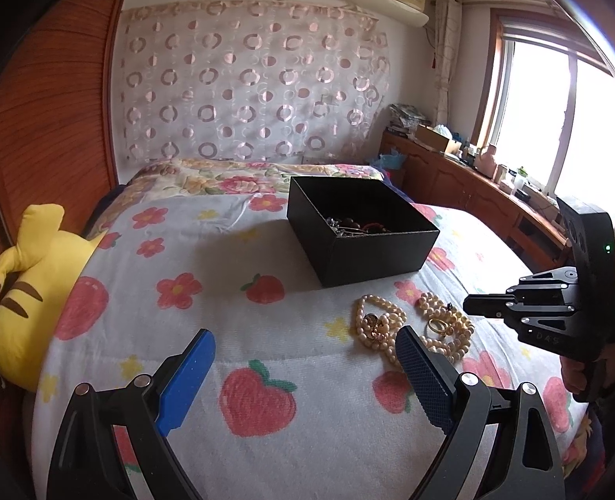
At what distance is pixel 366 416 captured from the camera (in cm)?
12.7

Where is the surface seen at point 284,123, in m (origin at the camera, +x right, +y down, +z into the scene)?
(-0.186, -1.062, 1.829)

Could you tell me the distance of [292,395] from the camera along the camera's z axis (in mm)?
135

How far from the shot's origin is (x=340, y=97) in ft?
5.79

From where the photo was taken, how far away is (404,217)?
0.896ft

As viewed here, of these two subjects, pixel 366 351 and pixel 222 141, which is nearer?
pixel 366 351

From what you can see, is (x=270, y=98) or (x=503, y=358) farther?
(x=270, y=98)

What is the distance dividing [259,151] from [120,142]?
1257 mm

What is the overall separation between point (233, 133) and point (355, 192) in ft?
6.00

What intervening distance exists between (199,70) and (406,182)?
1922 mm

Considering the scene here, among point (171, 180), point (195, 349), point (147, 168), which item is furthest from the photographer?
point (147, 168)

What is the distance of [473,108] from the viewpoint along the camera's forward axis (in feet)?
4.64

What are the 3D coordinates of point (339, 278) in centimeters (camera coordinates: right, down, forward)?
(2.9, 2.6, 21.6)

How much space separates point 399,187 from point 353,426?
6.622ft

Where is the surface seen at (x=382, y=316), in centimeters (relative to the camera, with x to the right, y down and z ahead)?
(6.3, 5.5, 19.0)

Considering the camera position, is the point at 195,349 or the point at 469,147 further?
the point at 469,147

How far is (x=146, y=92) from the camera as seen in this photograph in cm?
128.7

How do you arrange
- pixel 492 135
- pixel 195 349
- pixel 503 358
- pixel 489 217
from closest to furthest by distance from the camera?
pixel 195 349
pixel 503 358
pixel 489 217
pixel 492 135

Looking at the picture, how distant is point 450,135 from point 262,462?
6.638ft

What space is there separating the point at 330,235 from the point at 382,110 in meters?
2.27

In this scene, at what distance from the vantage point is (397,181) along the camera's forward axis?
1.86 m

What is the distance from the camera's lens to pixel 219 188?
0.97m

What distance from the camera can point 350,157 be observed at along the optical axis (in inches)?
83.66
